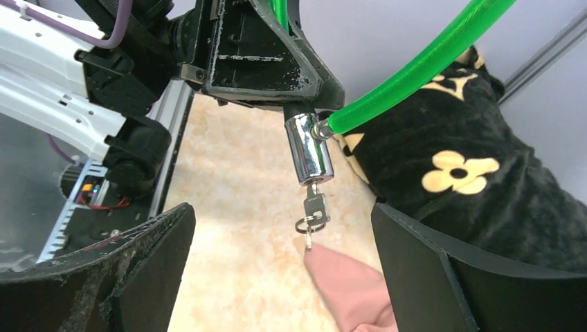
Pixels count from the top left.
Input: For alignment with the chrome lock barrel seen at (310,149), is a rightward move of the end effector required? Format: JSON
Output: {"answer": true}
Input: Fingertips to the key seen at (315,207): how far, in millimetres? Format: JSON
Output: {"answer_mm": 22}
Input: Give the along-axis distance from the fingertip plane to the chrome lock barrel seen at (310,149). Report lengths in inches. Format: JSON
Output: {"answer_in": 1.4}
